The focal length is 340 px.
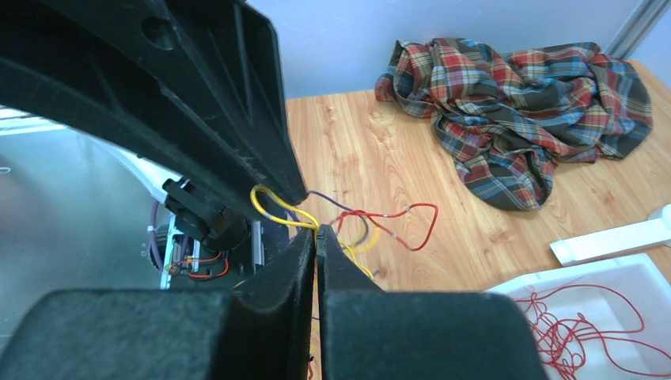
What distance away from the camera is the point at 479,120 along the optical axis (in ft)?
1.648

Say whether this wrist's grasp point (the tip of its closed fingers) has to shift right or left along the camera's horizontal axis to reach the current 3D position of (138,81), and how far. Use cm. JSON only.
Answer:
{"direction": "left", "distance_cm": 6.0}

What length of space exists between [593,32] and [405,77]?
415mm

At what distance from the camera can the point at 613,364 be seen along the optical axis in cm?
36.7

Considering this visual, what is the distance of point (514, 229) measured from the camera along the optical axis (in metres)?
0.465

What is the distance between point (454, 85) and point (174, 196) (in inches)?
16.22

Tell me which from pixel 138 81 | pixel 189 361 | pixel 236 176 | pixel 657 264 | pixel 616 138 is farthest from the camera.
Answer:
pixel 616 138

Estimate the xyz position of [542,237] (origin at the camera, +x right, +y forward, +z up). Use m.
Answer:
(0.285, 0.457, -0.066)

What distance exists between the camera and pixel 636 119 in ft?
1.735

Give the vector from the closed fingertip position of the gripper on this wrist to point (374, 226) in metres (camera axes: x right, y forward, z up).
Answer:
(0.065, 0.324, -0.033)

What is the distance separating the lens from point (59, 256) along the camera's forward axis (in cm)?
45.7

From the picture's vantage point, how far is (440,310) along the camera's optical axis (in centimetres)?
3.3

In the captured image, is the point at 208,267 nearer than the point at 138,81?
No

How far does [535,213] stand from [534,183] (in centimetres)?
4.5

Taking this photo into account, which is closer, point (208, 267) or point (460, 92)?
point (208, 267)

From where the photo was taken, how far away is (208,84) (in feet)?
0.345

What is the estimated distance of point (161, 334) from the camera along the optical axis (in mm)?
31

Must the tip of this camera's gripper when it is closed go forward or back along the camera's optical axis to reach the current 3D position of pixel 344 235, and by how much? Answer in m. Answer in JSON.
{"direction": "forward", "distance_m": 0.318}

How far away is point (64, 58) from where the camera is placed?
9.9 cm

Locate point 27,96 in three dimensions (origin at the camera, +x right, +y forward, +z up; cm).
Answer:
(-8.8, 9.7, 2.7)

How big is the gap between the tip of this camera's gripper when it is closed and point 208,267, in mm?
339

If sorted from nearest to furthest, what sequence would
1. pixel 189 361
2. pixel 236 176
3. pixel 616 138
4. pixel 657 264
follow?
1. pixel 189 361
2. pixel 236 176
3. pixel 657 264
4. pixel 616 138

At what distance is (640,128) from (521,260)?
1.022 ft

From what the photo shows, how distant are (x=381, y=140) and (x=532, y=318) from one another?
32.2cm

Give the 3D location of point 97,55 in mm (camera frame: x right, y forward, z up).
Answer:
(-74, 107, 42)

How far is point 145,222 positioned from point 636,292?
60.5 centimetres

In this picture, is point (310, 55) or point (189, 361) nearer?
point (189, 361)
